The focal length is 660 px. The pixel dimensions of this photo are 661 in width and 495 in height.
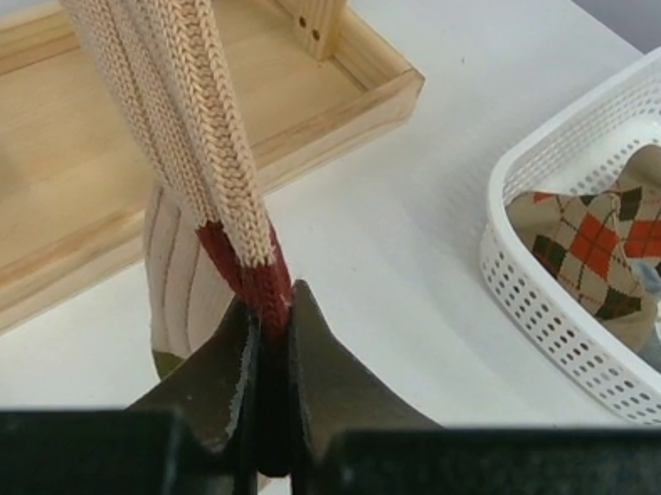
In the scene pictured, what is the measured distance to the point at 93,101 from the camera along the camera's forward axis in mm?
544

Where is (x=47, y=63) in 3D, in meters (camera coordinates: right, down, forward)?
(-0.250, -0.163, 0.557)

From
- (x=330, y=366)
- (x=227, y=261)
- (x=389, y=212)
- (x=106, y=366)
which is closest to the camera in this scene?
(x=330, y=366)

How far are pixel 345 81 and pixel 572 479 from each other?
1.978 feet

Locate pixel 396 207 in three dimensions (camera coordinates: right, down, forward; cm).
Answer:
(5.3, -3.3, 55.1)

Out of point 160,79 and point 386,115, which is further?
point 386,115

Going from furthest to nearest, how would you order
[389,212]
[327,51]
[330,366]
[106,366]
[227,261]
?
[327,51] → [389,212] → [106,366] → [227,261] → [330,366]

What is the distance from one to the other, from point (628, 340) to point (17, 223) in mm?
446

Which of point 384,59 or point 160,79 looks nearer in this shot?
point 160,79

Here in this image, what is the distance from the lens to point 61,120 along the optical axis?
52.8 centimetres

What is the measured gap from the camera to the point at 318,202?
1.768 ft

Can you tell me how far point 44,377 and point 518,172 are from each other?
0.370m

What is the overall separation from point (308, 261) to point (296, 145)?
0.294 feet

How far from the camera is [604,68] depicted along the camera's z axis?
70.5cm

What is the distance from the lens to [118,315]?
0.452 m

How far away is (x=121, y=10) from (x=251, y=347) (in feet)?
0.200

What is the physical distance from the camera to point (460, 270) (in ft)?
1.738

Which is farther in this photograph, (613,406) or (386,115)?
(386,115)

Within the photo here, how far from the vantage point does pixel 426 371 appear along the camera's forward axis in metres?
0.477

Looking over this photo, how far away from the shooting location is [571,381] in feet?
1.617

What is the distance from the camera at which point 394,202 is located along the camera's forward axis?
554mm

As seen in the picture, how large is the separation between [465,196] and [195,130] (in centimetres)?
48.4

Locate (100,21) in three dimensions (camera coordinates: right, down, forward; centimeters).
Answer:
(-4.2, -4.1, 11.4)
